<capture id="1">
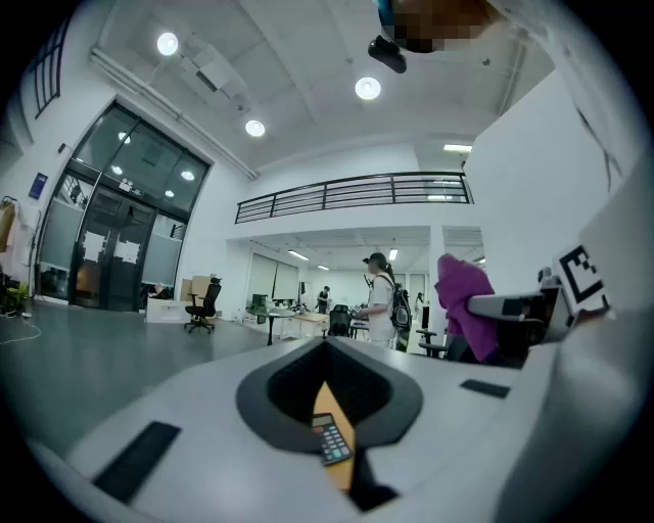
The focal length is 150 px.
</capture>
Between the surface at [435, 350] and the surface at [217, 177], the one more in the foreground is the surface at [435, 350].
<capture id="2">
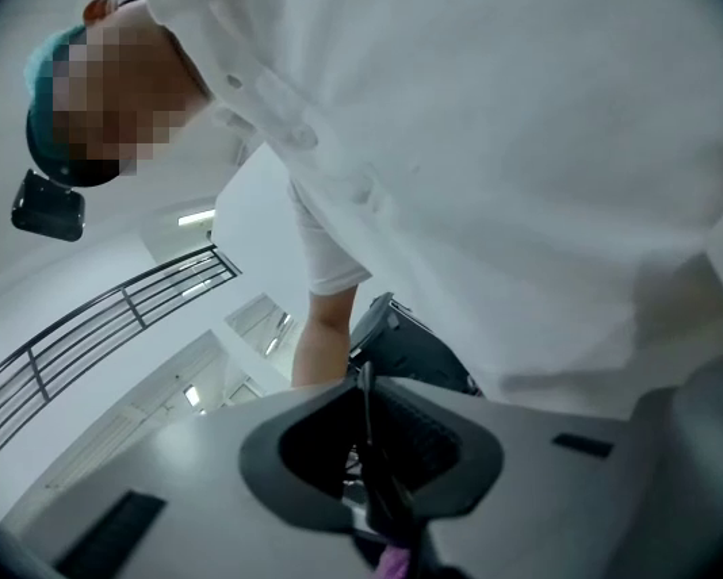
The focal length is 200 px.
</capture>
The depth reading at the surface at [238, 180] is 7.1 feet.
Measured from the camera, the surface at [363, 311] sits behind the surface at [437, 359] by 2.7 feet.
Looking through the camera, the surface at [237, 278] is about 9.3 feet away.
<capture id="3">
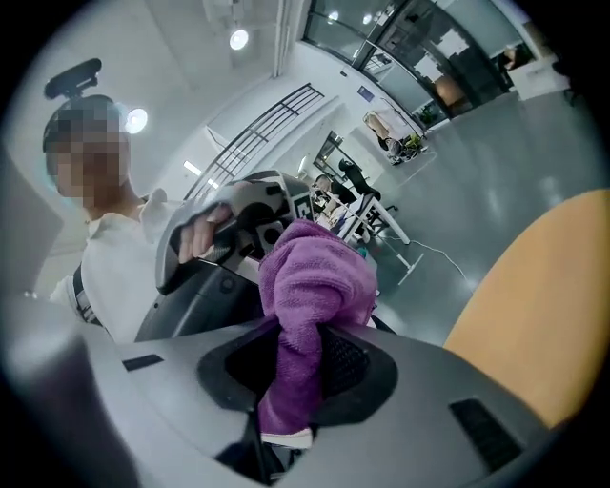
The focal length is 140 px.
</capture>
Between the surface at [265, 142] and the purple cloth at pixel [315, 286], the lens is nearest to the purple cloth at pixel [315, 286].
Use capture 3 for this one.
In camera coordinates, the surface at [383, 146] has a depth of 10.9 feet.
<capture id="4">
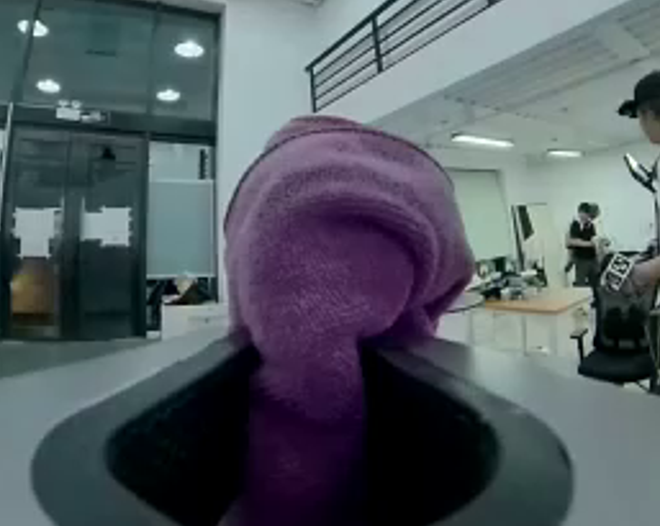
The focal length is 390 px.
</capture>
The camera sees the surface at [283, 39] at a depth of 16.1 feet.
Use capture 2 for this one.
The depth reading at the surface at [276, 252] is 8.1 feet.
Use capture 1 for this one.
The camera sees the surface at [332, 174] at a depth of 11.9 feet.
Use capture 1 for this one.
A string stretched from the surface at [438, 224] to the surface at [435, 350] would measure 7.2 feet.
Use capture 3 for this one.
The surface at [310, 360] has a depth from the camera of 0.3 feet.
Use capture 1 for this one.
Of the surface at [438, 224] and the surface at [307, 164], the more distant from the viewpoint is the surface at [307, 164].
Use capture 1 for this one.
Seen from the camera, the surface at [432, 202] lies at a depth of 7.9 feet.
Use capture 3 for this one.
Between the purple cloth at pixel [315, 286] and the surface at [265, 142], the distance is 14.9 feet.
